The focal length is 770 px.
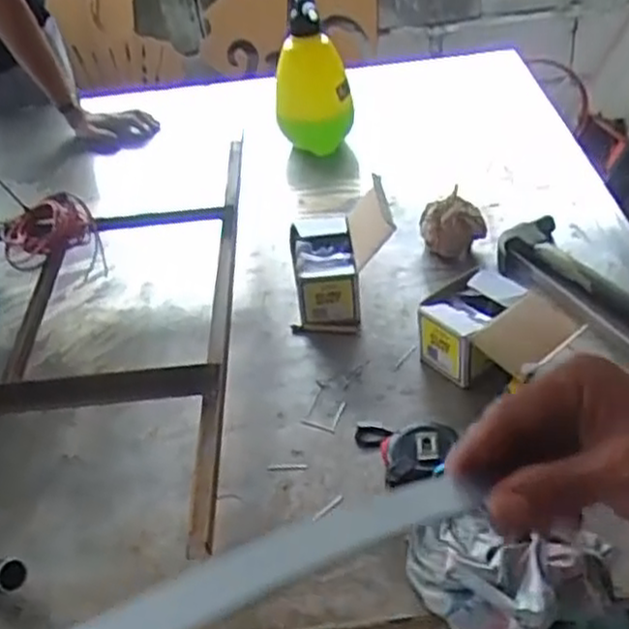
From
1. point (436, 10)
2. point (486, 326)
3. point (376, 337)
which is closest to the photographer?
point (486, 326)

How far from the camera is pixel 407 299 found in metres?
1.02

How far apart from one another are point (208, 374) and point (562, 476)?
557 mm

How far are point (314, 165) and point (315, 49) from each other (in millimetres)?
210

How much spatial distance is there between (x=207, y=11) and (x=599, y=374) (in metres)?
2.00

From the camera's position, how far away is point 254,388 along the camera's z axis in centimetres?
93.8

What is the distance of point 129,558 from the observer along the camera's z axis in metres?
0.75

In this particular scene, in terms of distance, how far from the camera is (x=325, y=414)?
34.87 inches

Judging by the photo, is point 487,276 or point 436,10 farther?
point 436,10

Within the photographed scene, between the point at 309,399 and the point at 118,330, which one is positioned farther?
the point at 118,330

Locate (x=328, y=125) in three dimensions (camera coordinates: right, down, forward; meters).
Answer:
(0.024, -0.320, 1.312)

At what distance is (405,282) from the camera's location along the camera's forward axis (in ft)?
3.48

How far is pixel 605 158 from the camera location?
214.6 centimetres

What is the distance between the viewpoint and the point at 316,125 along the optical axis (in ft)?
4.30

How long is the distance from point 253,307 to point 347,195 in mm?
291

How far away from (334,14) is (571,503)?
211.5cm

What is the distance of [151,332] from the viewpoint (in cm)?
101.8

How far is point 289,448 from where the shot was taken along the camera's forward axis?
853 millimetres

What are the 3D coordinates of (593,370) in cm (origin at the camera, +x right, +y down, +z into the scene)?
(12.3, 2.5, 33.6)

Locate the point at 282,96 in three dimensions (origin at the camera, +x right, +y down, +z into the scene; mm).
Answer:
(-53, -361, 1285)

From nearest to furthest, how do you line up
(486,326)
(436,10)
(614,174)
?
(486,326)
(614,174)
(436,10)

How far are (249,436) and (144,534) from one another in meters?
0.16

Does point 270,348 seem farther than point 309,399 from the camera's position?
Yes
